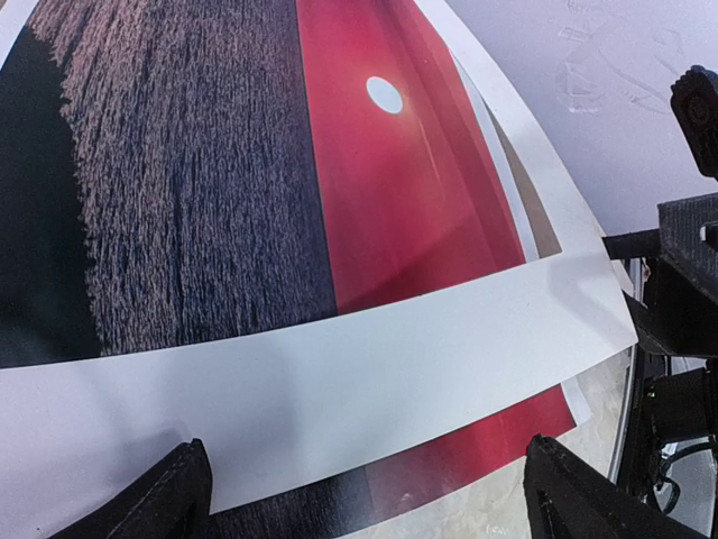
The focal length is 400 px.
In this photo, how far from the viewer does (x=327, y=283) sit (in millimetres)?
141

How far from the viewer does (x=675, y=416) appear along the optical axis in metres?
0.239

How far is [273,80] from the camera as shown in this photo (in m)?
0.161

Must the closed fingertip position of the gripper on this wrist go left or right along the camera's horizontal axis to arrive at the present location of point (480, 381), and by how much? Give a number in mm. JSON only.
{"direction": "right", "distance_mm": 44}

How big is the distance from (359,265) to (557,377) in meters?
0.092

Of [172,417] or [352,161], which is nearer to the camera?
[172,417]

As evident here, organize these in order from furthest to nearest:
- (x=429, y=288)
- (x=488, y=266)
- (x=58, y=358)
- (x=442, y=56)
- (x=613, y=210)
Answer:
(x=613, y=210)
(x=442, y=56)
(x=488, y=266)
(x=429, y=288)
(x=58, y=358)

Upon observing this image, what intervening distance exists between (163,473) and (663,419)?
35.5cm

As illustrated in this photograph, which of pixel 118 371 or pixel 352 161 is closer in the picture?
pixel 118 371

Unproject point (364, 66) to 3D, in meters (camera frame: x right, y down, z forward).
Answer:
(0.002, -0.114, 0.202)

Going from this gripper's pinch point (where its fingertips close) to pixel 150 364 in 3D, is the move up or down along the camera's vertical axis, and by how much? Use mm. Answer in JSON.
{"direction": "up", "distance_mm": 25}

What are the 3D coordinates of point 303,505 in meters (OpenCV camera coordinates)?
(-0.017, 0.073, 0.107)

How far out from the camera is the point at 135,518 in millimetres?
58

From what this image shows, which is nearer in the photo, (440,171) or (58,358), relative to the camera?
(58,358)

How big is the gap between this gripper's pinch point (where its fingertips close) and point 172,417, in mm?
54

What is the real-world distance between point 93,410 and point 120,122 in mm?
94

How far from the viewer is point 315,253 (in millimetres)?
143

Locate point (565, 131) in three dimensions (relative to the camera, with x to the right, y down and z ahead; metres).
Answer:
(0.231, -0.155, 0.386)

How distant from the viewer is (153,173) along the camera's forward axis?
11.7 cm

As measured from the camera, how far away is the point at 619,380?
27.3 centimetres

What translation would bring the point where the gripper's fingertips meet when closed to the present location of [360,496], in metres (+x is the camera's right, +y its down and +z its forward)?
(-0.001, 0.026, 0.025)

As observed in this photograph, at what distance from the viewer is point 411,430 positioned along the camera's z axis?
0.129 metres

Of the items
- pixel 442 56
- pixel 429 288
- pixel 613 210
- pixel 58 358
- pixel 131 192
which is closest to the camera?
pixel 58 358

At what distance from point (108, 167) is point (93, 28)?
7.3 cm

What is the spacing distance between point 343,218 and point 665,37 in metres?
0.385

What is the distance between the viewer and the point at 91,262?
96 mm

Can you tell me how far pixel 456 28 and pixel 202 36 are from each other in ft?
0.809
